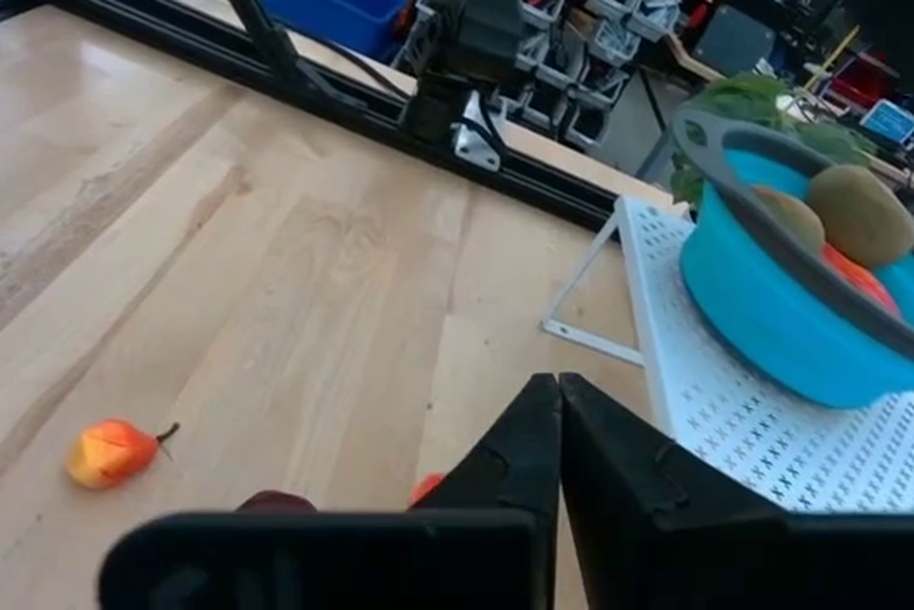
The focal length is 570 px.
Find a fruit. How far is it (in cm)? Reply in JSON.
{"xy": [869, 223], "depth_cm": 34.2}
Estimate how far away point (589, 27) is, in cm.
207.8
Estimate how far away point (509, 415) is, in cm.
8.5
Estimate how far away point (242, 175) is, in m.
0.461
